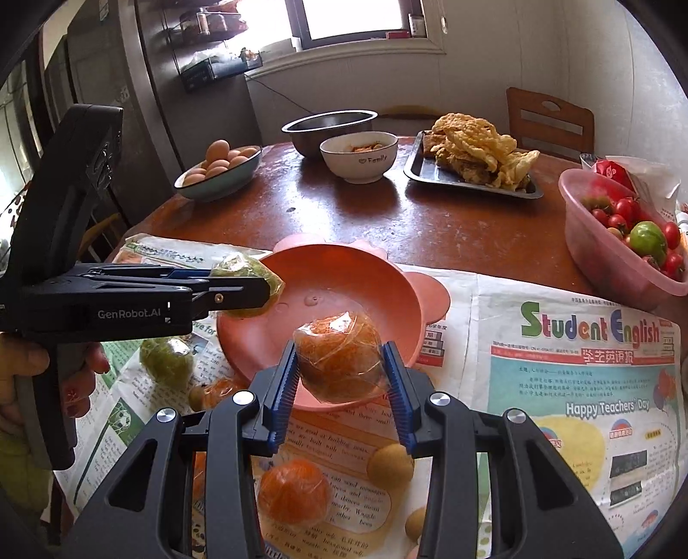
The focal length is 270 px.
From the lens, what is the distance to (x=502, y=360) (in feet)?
0.51

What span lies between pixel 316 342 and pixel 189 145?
3.194ft

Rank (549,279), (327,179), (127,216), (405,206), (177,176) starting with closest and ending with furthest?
(549,279) → (405,206) → (327,179) → (177,176) → (127,216)

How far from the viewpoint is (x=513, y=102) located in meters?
0.64

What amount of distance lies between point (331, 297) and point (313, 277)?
2.7 centimetres

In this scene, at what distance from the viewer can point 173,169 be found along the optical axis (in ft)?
2.28

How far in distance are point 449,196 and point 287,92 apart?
1.09 m

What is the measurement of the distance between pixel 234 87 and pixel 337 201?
1.03 meters

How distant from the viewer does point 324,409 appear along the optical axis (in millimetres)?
131

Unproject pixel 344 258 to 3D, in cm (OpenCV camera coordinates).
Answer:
(0.3, -2.2, 22.3)

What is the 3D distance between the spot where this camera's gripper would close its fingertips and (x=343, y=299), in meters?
0.09

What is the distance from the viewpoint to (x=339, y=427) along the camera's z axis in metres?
0.14

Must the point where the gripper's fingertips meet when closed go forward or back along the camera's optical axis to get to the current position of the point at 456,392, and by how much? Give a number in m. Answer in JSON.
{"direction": "forward", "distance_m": 0.018}

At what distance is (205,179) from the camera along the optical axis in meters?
0.40

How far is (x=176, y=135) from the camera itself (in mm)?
664

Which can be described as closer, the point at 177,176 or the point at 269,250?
the point at 269,250

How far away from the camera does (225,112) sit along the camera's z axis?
85.8 cm

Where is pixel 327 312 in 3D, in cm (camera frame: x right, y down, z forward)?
(-1.1, 2.2, 20.6)

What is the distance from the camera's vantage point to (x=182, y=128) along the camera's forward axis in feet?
2.22

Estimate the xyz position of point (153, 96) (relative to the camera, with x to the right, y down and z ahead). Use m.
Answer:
(-0.598, -0.598, 0.516)

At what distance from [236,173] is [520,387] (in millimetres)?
472

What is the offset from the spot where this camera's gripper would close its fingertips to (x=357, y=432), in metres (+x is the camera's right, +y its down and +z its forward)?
(0.009, 0.053, 0.012)

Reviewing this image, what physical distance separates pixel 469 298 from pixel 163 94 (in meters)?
1.00

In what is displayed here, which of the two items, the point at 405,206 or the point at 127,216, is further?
the point at 127,216

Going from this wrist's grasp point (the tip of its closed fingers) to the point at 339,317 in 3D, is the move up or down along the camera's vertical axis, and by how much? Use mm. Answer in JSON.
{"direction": "up", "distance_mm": 22}

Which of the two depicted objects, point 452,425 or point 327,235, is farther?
point 327,235

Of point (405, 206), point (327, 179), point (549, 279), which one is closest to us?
point (549, 279)
